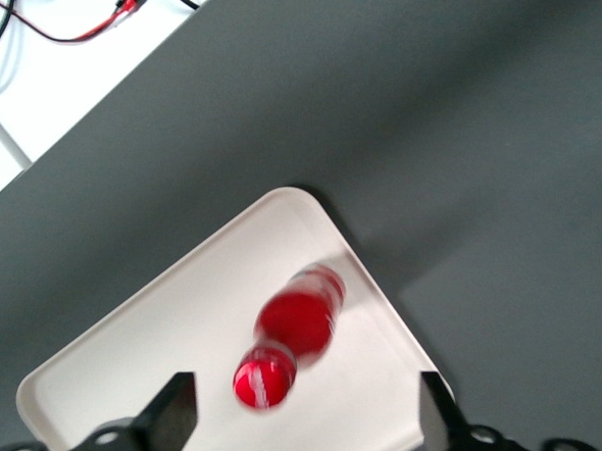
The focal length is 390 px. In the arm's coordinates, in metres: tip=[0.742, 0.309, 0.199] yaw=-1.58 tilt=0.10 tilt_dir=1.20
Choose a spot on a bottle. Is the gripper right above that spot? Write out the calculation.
Bottle: at (294, 329)
Where the gripper would land: (330, 310)
Error right in the image ≈ -0.017 m
Error up in the image ≈ -0.002 m
Image right, in the arm's axes = (cos(yaw), sin(yaw)) = (cos(-1.58), sin(-1.58)) = (-0.009, -1.000)
Image up, in the arm's axes = (-sin(yaw), cos(yaw)) = (1.000, -0.009)
Move = error right * image right + error up * image up = -0.017 * (-0.009, -1.000) + (-0.002) * (1.000, -0.009) = (-0.002, 0.017) m
Target = tip + move = (0.742, 0.309) + (-0.002, 0.017) = (0.740, 0.326) m
Length of the move = sqrt((-0.002)^2 + 0.017^2) = 0.017 m
Lined up (within 0.02 m)? 0.017 < 0.02, so yes
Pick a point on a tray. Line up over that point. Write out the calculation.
Tray: at (151, 357)
Where the gripper would land: (330, 310)
Error right in the image ≈ -0.185 m
Error up in the image ≈ -0.074 m
Image right, in the arm's axes = (cos(yaw), sin(yaw)) = (cos(-1.58), sin(-1.58)) = (-0.009, -1.000)
Image up, in the arm's axes = (-sin(yaw), cos(yaw)) = (1.000, -0.009)
Move = error right * image right + error up * image up = -0.185 * (-0.009, -1.000) + (-0.074) * (1.000, -0.009) = (-0.072, 0.186) m
Target = tip + move = (0.742, 0.309) + (-0.072, 0.186) = (0.670, 0.495) m
Length of the move = sqrt((-0.072)^2 + 0.186^2) = 0.199 m
Lined up to begin with (within 0.02 m)? 0.199 >= 0.02, so no
